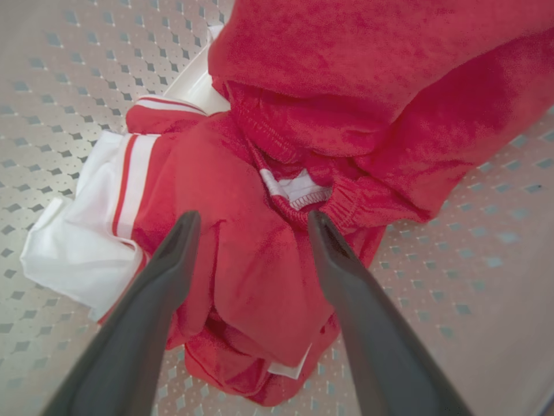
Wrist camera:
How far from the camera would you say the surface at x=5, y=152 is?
about 13.1cm
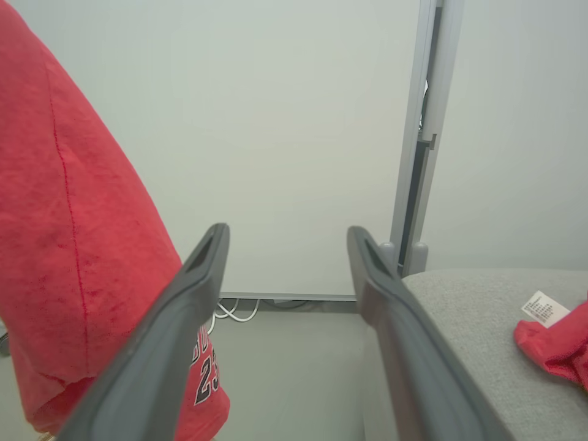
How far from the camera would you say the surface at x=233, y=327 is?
about 80.9cm
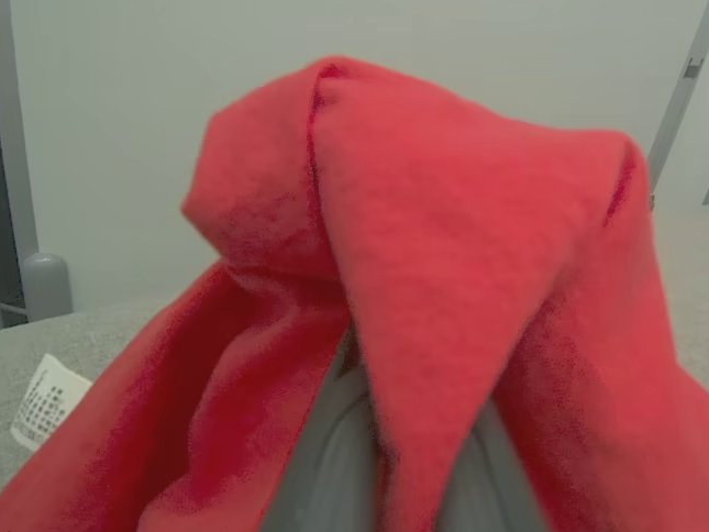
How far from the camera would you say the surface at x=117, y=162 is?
about 53.3cm
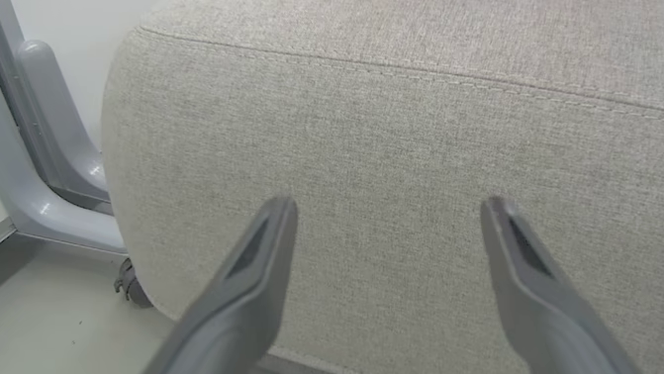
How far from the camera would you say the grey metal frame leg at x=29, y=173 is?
about 57.3cm
